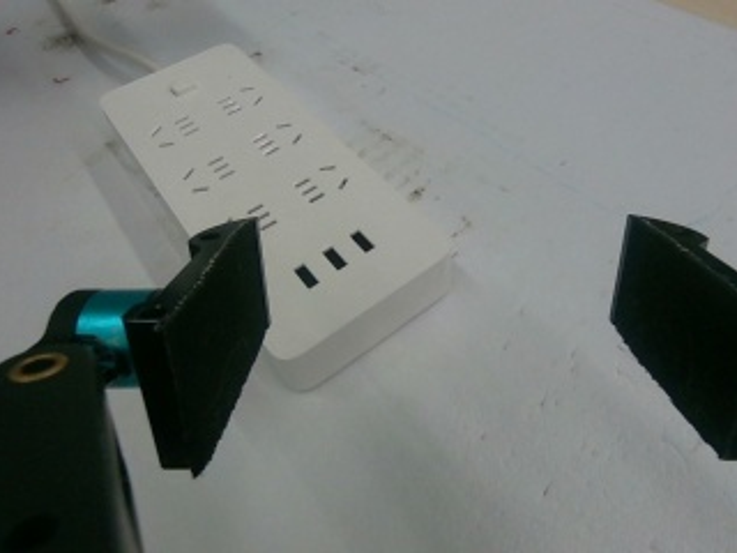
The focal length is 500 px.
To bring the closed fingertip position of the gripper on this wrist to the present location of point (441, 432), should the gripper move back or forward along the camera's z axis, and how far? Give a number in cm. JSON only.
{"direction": "forward", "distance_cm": 8.1}

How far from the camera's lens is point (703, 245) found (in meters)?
0.090

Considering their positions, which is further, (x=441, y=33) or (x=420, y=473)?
(x=441, y=33)

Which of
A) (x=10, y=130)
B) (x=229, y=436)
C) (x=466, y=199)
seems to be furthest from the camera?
(x=10, y=130)

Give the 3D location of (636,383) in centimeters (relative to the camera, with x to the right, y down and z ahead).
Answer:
(10.8, 4.3, 19.4)

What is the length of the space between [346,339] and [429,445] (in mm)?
51

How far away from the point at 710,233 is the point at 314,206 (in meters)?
0.191

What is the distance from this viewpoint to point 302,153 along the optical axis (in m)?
0.250

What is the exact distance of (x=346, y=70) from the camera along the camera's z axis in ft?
1.112

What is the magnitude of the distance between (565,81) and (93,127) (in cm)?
30.2

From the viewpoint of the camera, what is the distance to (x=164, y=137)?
268 millimetres

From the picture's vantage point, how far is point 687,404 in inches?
3.40

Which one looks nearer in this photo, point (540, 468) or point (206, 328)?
point (206, 328)

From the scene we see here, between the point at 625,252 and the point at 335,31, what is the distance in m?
0.327

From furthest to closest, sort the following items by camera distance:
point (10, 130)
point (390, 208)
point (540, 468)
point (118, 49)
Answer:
1. point (118, 49)
2. point (10, 130)
3. point (390, 208)
4. point (540, 468)

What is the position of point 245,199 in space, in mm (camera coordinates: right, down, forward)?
(-57, -36, 235)

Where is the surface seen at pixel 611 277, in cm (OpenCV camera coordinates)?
(11.2, 0.1, 22.3)

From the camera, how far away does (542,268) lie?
0.231 meters

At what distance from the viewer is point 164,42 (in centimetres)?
38.2

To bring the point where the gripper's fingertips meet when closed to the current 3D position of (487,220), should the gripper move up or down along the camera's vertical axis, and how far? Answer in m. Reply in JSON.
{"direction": "up", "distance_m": 0.035}

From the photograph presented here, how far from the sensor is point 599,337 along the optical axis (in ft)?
0.680

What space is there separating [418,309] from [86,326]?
150 millimetres

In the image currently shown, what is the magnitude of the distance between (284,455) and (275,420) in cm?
1.5

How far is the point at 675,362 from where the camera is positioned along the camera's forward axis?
8.9 centimetres

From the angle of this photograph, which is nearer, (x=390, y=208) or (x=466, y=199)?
(x=390, y=208)

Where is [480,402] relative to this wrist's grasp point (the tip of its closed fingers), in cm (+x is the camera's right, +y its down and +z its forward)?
(2.9, 4.4, 8.6)

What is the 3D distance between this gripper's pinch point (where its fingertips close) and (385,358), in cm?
10.6
